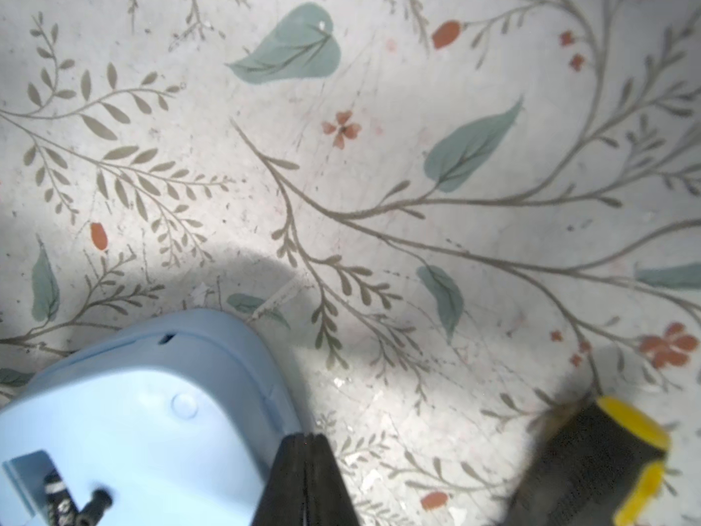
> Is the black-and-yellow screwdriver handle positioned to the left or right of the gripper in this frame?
Right
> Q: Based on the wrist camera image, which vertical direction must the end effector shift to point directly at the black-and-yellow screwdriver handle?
Down
